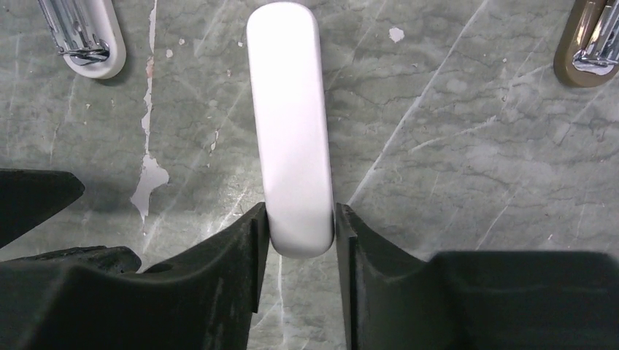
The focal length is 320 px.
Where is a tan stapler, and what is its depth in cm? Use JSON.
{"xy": [587, 44], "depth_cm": 14.3}
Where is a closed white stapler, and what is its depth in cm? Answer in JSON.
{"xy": [290, 125], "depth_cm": 12.5}
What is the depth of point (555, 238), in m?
0.177
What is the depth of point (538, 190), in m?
0.171
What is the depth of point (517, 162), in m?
0.167
